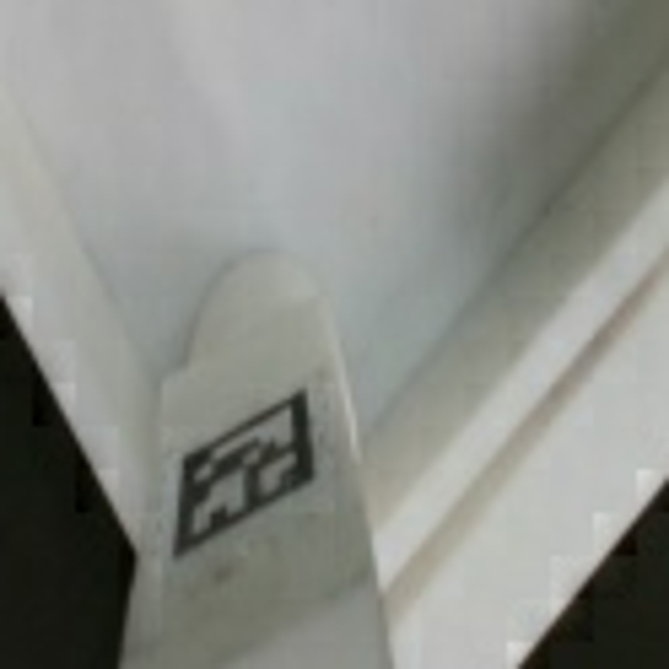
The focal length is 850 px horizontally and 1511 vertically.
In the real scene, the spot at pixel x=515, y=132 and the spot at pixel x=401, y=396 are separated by 1.6 inches, point to point.
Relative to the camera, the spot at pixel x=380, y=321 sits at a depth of 7.1 inches.
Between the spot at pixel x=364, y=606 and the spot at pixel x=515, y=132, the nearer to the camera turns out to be the spot at pixel x=364, y=606.
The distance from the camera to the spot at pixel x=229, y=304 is 6.8 inches.
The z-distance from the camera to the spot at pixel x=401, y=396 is 7.2 inches.
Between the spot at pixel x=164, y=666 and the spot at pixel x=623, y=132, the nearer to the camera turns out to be the spot at pixel x=164, y=666.
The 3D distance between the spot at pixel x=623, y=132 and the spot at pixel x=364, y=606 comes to 4.2 inches.
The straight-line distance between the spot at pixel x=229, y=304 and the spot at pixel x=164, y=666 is 3.1 inches.
